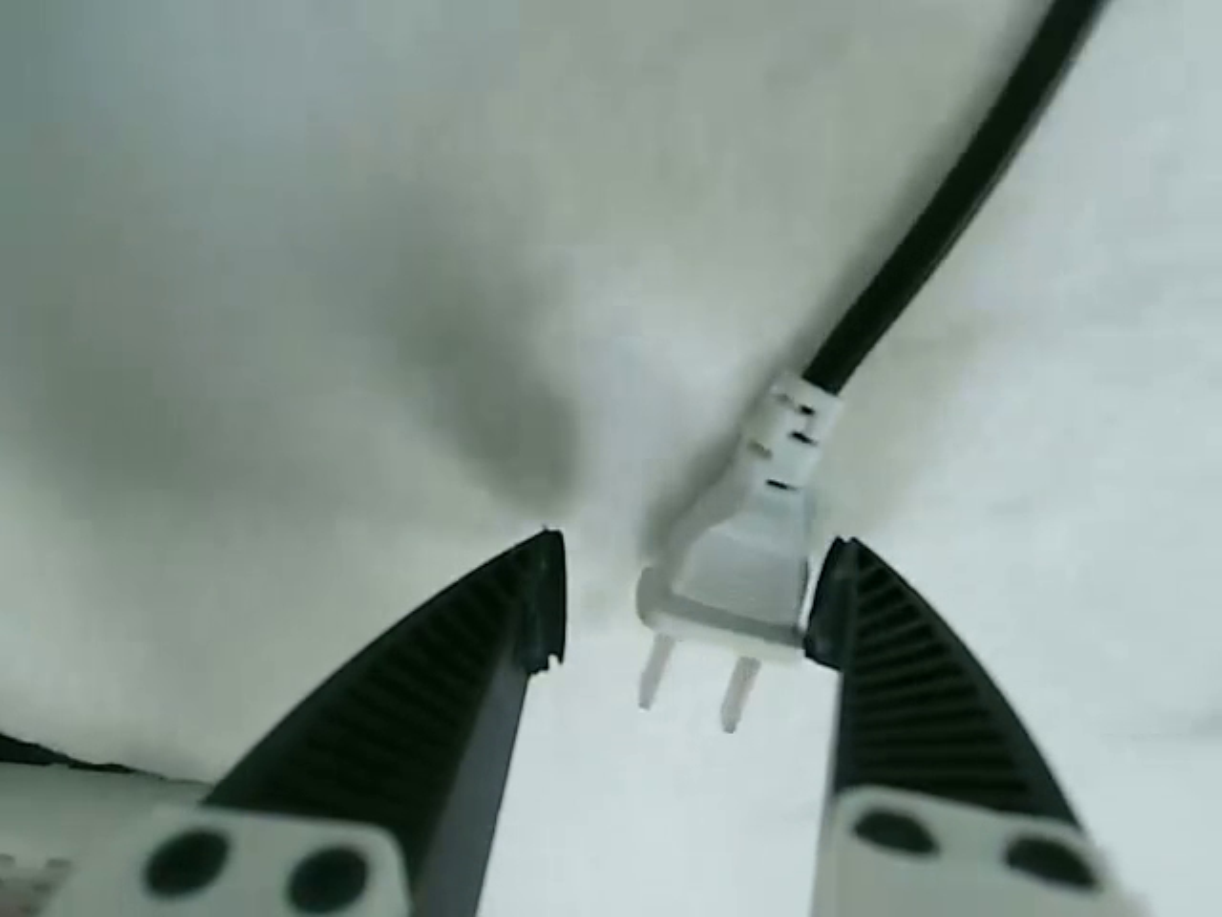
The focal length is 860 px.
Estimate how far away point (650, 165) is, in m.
0.105
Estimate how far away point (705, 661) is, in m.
0.142
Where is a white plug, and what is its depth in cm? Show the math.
Position in the image: (732, 581)
Edges: (669, 537), (812, 562)
Size in the image = sqrt((812 - 669)^2 + (562 - 537)^2) = 145 px
Actual size ≈ 2.1 cm
Distance = focal length * actual size / size in the image = 860 * 2.1 / 145 = 12.5 cm
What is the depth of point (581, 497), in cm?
12.8
